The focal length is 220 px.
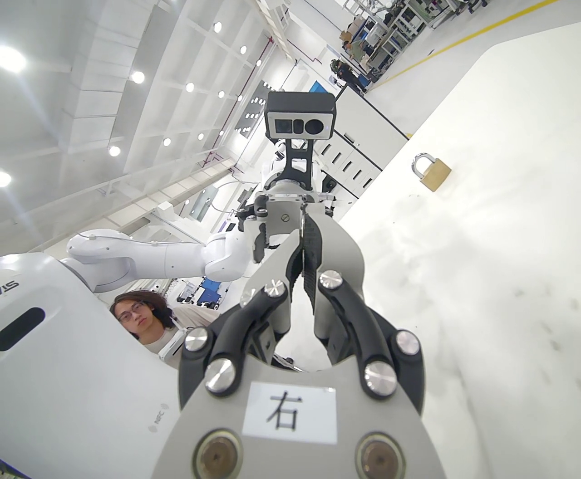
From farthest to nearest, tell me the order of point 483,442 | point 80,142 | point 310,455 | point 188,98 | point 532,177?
point 188,98 > point 80,142 > point 532,177 > point 483,442 > point 310,455

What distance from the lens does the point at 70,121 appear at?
2.526m

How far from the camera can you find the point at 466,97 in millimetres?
425

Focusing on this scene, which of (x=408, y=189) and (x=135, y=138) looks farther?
(x=135, y=138)

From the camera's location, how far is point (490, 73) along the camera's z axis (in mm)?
392

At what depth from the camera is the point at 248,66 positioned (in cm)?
540.0

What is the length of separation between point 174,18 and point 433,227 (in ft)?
14.249

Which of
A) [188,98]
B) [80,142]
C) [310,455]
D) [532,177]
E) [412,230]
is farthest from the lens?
[188,98]

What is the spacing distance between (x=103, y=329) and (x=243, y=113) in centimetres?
632.8

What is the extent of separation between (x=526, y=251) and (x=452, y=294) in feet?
0.259

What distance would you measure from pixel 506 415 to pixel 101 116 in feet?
14.002

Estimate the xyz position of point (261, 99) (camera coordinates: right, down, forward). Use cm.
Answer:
(-84.8, -325.5, 571.4)

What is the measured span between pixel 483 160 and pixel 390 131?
2.048m

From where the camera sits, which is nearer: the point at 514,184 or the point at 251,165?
the point at 514,184

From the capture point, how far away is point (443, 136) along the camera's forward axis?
0.431 m

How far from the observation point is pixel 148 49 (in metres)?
2.887

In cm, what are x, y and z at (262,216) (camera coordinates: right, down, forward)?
(-2.9, -0.7, 20.8)

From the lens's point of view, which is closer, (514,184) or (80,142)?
(514,184)

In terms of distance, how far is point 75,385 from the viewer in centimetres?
26.3

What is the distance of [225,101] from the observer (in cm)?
540.2

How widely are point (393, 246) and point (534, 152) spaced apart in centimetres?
21.4

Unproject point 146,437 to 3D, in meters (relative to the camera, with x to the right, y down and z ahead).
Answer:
(-0.207, 0.302, 0.270)

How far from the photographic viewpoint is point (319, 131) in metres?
0.214
